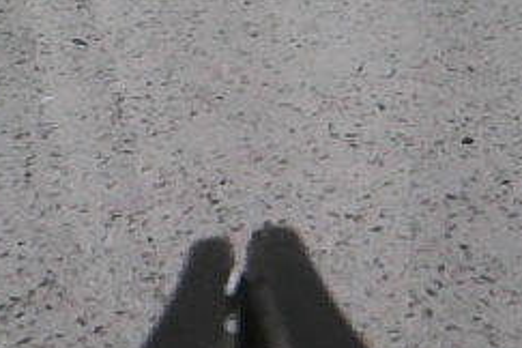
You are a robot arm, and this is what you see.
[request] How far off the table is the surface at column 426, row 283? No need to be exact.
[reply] 0 centimeters.
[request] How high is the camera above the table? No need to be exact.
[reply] 16 centimeters.
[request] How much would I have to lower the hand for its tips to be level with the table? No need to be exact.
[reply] 8 centimeters.
